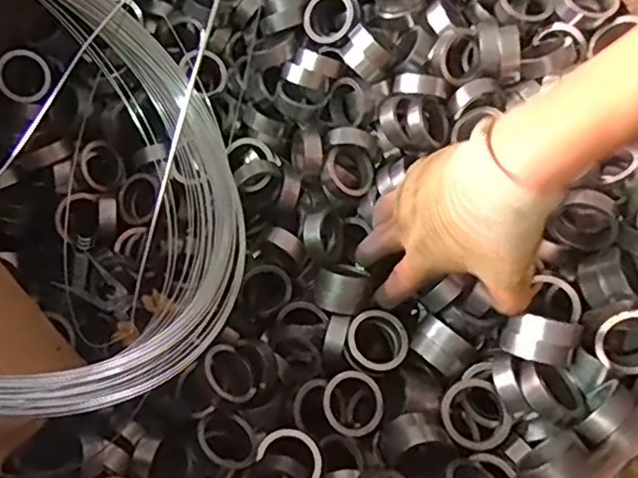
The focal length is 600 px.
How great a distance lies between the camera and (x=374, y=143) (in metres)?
0.494

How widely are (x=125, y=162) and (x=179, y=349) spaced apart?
0.221 m

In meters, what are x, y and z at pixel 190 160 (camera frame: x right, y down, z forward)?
(-0.110, -0.067, 0.495)

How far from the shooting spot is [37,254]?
546mm

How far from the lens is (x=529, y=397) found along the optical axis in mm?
392

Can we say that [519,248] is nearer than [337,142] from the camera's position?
Yes

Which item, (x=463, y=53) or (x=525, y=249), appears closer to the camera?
(x=525, y=249)

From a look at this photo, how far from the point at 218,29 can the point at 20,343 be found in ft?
1.066

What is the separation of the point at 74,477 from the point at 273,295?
195 millimetres

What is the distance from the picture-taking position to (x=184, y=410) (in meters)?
0.438

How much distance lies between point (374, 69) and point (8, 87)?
316mm

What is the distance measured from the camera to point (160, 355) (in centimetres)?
36.1

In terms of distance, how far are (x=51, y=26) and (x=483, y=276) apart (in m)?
0.416

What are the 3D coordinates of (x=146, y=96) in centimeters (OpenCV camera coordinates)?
(-15.2, -12.5, 50.6)

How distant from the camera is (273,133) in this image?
508 mm

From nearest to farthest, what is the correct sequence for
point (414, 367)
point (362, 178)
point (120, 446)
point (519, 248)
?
point (519, 248) → point (120, 446) → point (414, 367) → point (362, 178)

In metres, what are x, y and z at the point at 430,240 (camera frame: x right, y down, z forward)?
(0.069, 0.000, 0.382)

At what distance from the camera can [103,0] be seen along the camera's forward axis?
0.477 meters

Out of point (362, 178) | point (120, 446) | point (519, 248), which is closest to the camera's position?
point (519, 248)

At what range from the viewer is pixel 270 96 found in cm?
50.4

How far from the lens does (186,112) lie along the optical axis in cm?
50.0

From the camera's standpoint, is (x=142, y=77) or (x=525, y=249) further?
(x=142, y=77)

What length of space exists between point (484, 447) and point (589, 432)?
64mm
